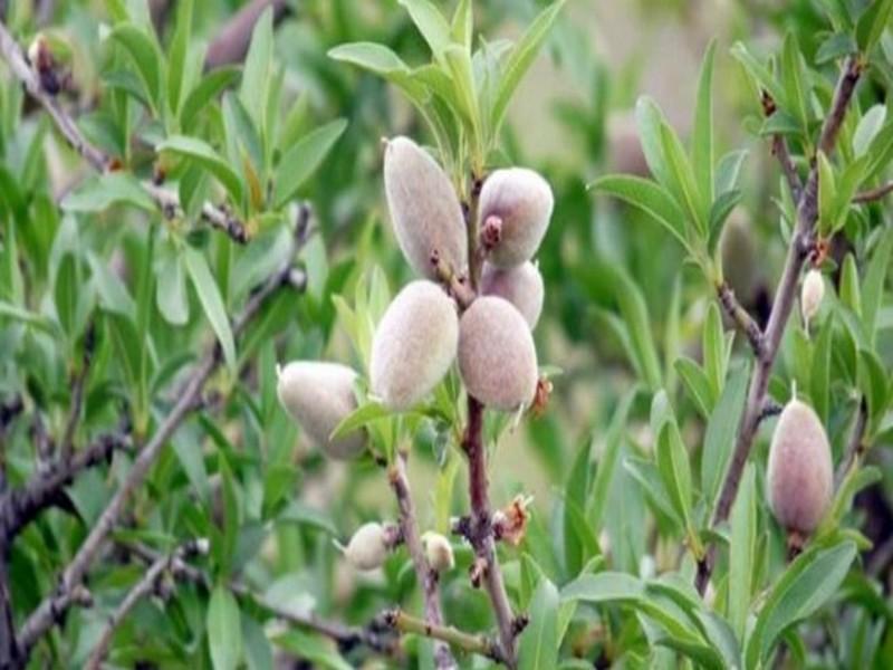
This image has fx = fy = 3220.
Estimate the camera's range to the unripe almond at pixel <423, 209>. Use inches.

27.9in

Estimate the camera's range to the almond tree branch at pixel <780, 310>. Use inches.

30.4in

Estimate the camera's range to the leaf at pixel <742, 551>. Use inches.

29.9in

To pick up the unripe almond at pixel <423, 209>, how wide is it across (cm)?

1.5cm

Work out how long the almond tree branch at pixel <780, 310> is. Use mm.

135mm

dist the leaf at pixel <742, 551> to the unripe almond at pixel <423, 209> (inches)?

4.7in

